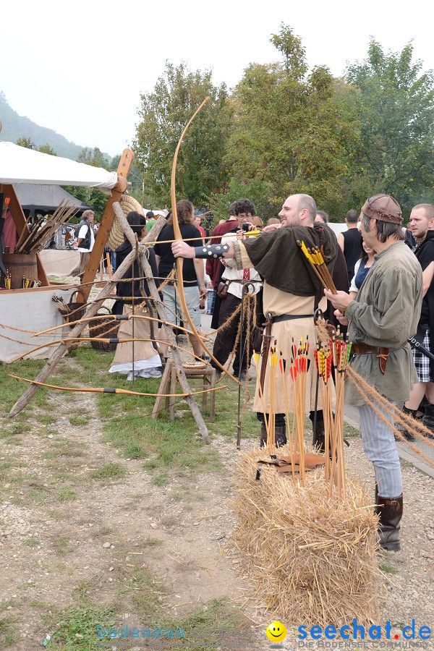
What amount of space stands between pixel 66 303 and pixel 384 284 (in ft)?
17.4

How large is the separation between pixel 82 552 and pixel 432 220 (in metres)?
3.30

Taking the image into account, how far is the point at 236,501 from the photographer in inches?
115

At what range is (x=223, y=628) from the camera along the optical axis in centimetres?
230

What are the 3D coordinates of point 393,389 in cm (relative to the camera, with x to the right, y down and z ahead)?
(81, 29, 282)

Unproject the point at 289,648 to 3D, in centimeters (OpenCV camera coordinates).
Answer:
(26, 117, 223)

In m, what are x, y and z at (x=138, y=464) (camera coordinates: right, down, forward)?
(-0.51, 0.90, 4.03)

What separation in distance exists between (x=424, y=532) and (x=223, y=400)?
2684 mm

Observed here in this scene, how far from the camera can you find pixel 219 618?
7.78 ft

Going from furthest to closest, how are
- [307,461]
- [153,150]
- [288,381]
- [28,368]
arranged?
[153,150]
[28,368]
[288,381]
[307,461]

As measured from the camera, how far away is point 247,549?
2.77m

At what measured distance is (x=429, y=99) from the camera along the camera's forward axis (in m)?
20.4

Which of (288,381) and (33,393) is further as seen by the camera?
(33,393)

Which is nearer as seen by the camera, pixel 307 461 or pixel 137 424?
pixel 307 461

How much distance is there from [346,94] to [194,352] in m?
25.0

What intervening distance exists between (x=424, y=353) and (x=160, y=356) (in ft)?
9.18

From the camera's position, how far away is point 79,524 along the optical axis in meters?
3.17

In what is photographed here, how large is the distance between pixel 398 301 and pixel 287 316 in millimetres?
851

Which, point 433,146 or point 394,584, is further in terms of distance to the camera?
point 433,146

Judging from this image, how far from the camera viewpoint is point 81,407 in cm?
533

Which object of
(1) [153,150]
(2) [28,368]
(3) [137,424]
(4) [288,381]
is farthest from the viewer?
(1) [153,150]

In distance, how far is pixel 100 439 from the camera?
14.7ft

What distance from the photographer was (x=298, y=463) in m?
2.74
